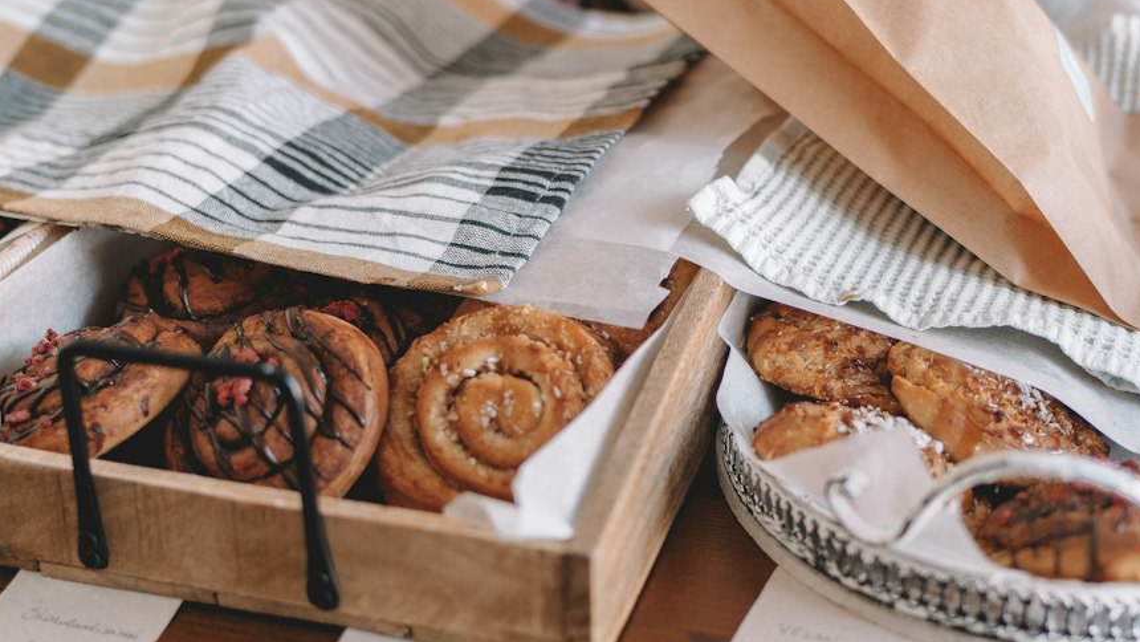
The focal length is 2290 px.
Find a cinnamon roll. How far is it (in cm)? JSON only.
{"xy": [483, 401], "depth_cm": 96.3}
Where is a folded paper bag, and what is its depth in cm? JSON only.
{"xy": [886, 19], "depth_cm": 103.8}
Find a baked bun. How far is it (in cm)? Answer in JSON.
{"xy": [1132, 528], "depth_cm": 87.6}
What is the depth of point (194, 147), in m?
1.10
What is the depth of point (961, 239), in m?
1.03
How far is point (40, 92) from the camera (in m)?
1.23
